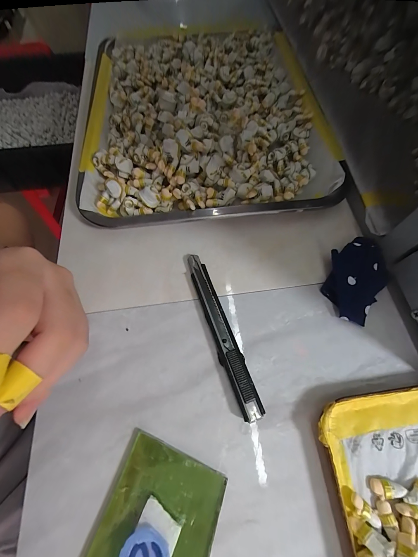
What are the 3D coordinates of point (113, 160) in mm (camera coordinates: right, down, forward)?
(-91, -113, 230)

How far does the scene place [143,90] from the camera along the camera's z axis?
0.29 m

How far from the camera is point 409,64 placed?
0.916 feet

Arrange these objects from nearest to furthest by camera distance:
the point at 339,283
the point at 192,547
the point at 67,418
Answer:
the point at 192,547, the point at 67,418, the point at 339,283

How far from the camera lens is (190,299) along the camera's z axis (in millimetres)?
207

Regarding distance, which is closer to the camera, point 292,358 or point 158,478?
point 158,478

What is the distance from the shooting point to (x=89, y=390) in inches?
6.99

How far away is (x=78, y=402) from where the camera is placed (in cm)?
17.5

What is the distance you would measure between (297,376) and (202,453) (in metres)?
0.09

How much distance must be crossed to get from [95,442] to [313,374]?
161mm

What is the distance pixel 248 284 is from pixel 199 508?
15.4 centimetres

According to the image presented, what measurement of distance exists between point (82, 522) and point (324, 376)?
7.19 inches

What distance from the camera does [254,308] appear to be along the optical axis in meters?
0.20

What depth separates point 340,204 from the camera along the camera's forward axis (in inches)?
8.93

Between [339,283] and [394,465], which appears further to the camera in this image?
[339,283]

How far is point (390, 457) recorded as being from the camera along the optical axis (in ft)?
0.51

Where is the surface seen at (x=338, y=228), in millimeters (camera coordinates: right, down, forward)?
(122, -47, 228)

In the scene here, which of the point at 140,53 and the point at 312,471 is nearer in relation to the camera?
the point at 312,471

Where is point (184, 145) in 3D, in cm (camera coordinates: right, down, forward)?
(-2.3, -12.6, 23.0)

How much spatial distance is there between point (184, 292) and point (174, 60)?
30.8 centimetres

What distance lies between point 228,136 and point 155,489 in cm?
28.8

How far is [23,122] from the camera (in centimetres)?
68.9

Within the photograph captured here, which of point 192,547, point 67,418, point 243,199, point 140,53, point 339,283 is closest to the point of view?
point 192,547
